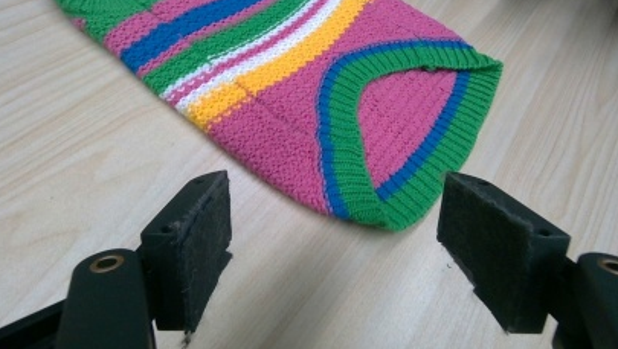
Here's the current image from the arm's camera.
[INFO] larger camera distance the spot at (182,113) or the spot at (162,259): The spot at (182,113).
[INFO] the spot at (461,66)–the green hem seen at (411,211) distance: 11 cm.
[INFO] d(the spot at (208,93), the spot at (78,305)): 13 cm.
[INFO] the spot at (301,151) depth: 16 cm.
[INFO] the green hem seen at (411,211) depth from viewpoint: 16 cm.
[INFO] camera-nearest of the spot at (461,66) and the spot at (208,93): The spot at (208,93).
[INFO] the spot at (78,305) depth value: 5 cm.
